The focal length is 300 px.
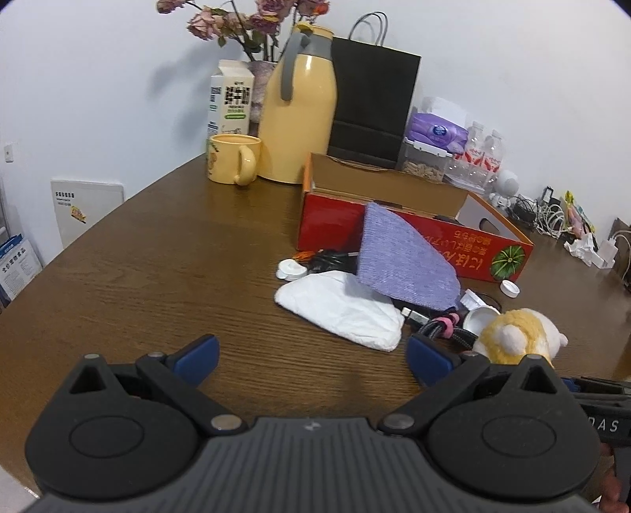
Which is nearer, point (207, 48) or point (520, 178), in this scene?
point (207, 48)

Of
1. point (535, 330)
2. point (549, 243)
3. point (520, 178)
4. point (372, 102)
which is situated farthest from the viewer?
point (520, 178)

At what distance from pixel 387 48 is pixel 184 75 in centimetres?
54.0

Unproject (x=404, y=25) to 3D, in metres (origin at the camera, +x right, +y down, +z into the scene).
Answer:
(0.231, -0.608, 0.539)

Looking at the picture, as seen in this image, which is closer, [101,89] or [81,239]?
[81,239]

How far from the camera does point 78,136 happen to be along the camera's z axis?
716 millimetres

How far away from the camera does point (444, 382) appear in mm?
76

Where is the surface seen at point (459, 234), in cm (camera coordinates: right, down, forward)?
(17.3, -3.5, 31.9)

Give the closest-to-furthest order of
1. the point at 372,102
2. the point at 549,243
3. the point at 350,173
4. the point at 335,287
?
the point at 335,287
the point at 350,173
the point at 372,102
the point at 549,243

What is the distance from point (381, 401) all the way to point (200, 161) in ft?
1.99

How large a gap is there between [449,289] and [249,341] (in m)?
0.21

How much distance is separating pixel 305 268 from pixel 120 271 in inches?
7.62

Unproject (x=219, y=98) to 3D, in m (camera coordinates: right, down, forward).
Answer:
(-0.194, -0.342, 0.518)

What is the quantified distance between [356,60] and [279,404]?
2.151ft

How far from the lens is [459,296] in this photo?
29.3 cm

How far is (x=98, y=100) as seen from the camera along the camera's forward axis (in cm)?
65.7

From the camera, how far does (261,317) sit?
24.2cm

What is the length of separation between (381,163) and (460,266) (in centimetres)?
37.9

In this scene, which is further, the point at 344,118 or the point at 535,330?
the point at 344,118

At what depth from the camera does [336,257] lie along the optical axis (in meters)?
0.31

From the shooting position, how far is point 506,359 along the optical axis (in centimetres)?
16.4

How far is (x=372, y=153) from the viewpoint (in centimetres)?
63.4

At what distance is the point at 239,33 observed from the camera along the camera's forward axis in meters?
0.49
